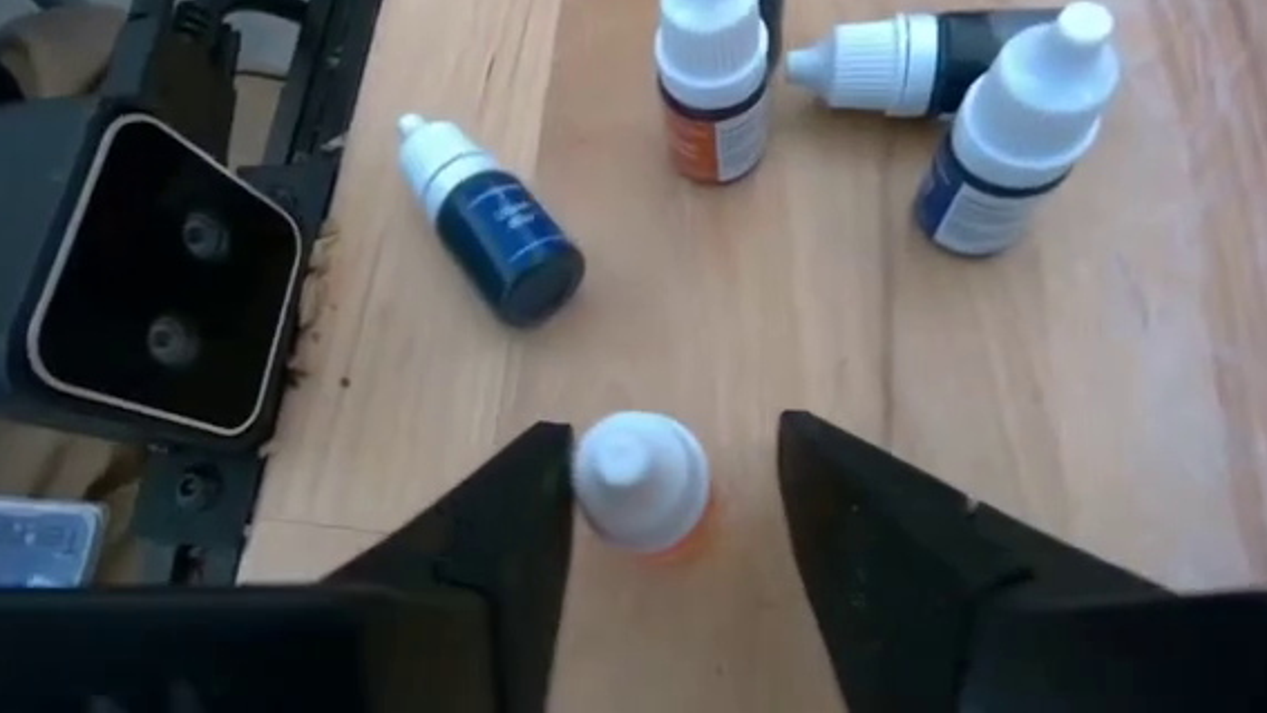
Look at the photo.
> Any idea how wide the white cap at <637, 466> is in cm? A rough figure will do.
2 cm
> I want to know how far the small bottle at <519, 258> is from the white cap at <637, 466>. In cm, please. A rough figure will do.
5 cm
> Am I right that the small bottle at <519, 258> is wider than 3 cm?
no
